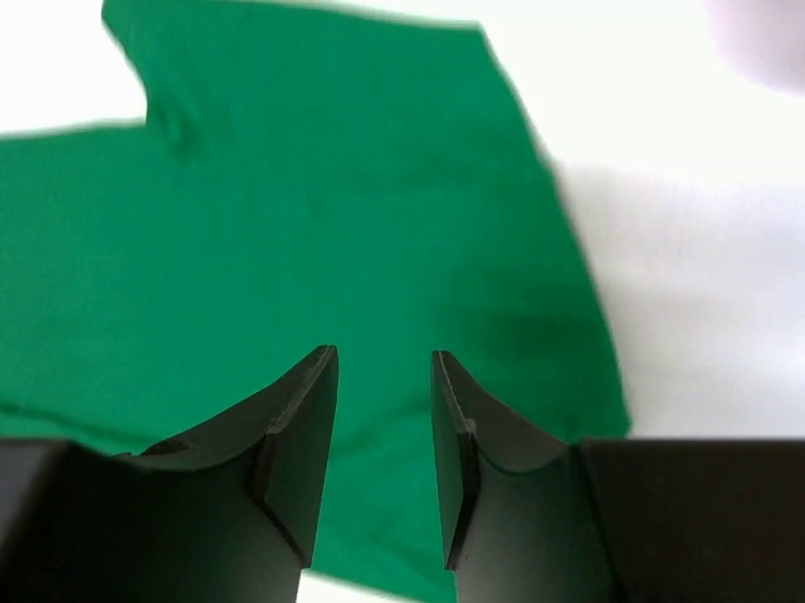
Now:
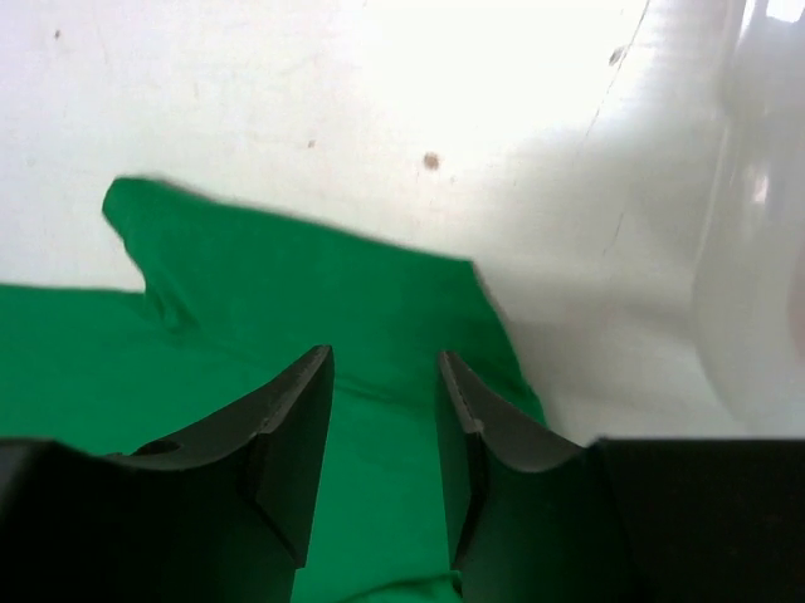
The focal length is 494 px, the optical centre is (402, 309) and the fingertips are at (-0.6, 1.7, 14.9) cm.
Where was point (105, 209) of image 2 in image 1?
[105, 15]
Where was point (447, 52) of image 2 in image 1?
out of view
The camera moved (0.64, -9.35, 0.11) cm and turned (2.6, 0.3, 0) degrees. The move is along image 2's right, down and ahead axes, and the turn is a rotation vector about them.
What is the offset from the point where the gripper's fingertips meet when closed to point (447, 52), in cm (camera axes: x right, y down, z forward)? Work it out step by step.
In image 1: out of view, so can't triangulate
Depth by eye: about 18.3 cm
Right of the camera = (x - centre x) * depth / focal length = (447 - 402) * 18.3 / 494 = 1.7 cm
Down from the camera = (y - centre y) * depth / focal length = (52 - 309) * 18.3 / 494 = -9.5 cm
Offset = (right, down, depth) - fingertips = (1.7, -9.5, 18.3) - (-0.6, 1.7, 14.9) = (2.3, -11.2, 3.4) cm
Between the fingers? no
